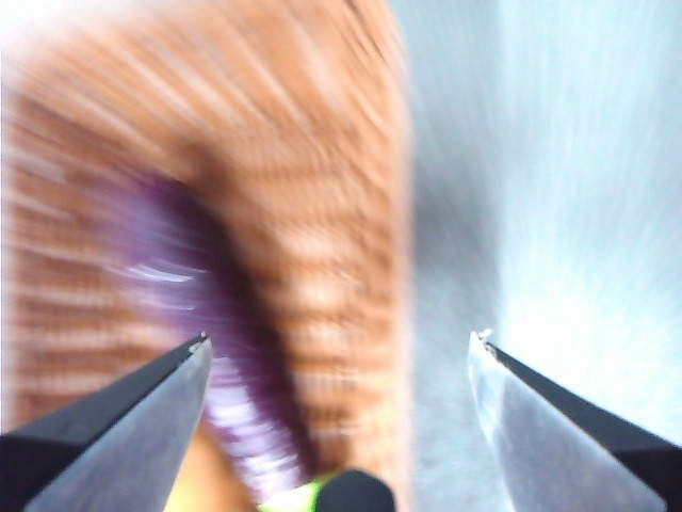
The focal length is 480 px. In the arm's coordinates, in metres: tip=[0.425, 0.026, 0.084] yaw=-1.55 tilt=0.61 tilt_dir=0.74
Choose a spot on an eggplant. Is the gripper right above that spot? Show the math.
Eggplant: at (204, 321)
Where the gripper would land: (423, 329)
Offset right in the picture ≈ -0.071 m
Offset up in the picture ≈ 0.003 m
Picture right, in the arm's axes = (cos(yaw), sin(yaw)) = (cos(-1.55), sin(-1.55)) = (0.021, -1.000)
Picture up, in the arm's axes = (-sin(yaw), cos(yaw)) = (1.000, 0.021)
Move = offset right × picture right + offset up × picture up = -0.071 × (0.021, -1.000) + 0.003 × (1.000, 0.021) = (0.002, 0.071) m
New position = tip + move = (0.425, 0.026) + (0.002, 0.071) = (0.427, 0.097) m
Length of the move = √(0.002² + 0.071²) = 0.071 m
Lined up (within 0.02 m)? 0.071 ≥ 0.02, so no
